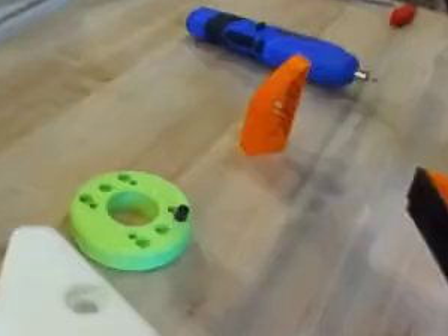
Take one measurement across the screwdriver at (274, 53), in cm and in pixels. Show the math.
Actual size ≈ 4.6 cm
Edges: (269, 68), (284, 29)
Size in pixels = √((284 - 269)² + (68 - 29)²) = 42 px
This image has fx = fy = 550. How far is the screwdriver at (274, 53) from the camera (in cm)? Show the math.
Distance from the camera = focal length × actual size / size in pixels = 550 × 4.6 / 42 = 60.2 cm
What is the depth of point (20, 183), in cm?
42.8
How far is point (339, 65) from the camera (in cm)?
57.8
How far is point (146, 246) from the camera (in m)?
0.371
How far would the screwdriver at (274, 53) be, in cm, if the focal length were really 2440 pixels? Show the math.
Distance from the camera = focal length × actual size / size in pixels = 2440 × 4.6 / 42 = 267.2 cm
